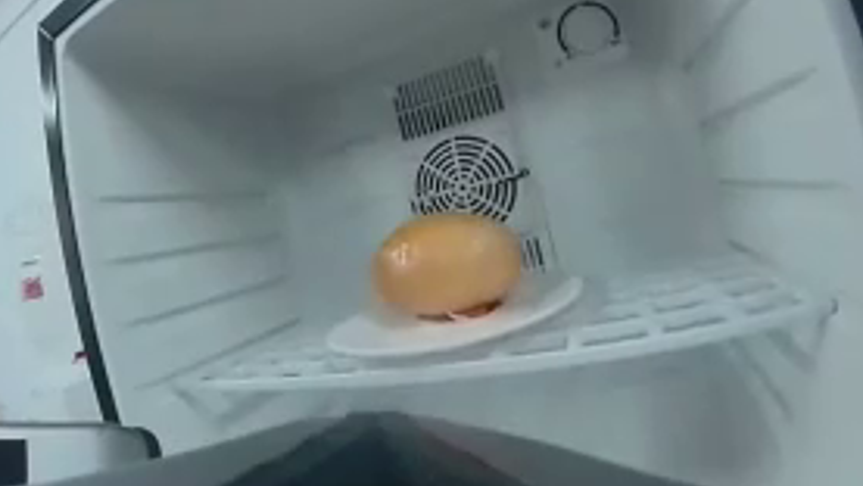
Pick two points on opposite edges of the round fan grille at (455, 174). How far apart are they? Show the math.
True size ≈ 8.2 cm
Opposite edges: (419, 172), (521, 180)
Apparent size = √((521 − 419)² + (180 − 172)²) = 102 px
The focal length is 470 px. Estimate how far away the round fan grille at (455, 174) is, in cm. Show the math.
Depth = focal length × true size ÷ apparent size = 470 × 8.2 ÷ 102 = 37.8 cm
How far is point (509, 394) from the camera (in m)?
0.359
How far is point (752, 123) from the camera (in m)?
0.192
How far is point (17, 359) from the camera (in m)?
1.208
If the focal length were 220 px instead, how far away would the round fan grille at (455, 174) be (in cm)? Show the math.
Depth = focal length × true size ÷ apparent size = 220 × 8.2 ÷ 102 = 17.7 cm
